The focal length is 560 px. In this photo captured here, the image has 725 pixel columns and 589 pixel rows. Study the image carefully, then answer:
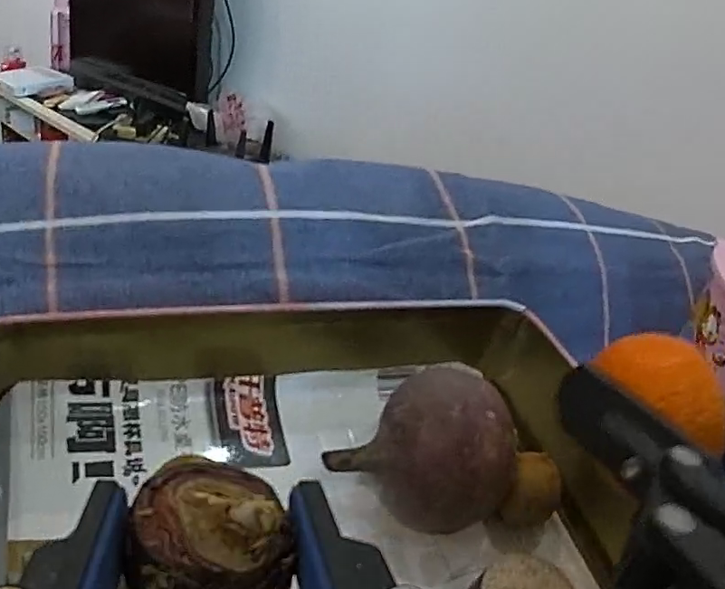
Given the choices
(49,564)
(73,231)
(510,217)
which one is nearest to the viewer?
(49,564)

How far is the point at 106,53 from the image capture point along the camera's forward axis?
5.029 feet

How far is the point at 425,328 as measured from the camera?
0.213 metres

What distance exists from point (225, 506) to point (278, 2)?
55.92 inches

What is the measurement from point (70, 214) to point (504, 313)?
17.5cm

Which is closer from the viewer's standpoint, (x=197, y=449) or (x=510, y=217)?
(x=197, y=449)

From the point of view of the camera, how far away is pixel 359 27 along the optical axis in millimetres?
1164

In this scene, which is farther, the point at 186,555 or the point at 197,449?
the point at 197,449

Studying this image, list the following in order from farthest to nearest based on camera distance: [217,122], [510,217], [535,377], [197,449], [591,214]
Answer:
[217,122]
[591,214]
[510,217]
[535,377]
[197,449]

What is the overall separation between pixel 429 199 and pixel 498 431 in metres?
0.134

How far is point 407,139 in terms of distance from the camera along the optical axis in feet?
3.892

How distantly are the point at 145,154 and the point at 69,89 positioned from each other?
5.791 feet

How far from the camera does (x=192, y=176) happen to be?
218 millimetres

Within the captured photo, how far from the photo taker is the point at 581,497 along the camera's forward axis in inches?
7.32

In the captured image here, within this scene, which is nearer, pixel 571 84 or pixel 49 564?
pixel 49 564

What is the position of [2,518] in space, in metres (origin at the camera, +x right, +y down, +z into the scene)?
(-0.103, 0.066, 0.127)

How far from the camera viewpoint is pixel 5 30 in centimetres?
231.8

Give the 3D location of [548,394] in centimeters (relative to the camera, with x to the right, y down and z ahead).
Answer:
(7.3, 3.6, 20.4)

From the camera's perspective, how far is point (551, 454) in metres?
0.202

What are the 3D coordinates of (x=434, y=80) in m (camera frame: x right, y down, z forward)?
(0.172, -0.442, 1.101)

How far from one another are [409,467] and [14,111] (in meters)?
2.074

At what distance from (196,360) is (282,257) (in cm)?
5.9

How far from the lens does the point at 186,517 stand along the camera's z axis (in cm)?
9.4
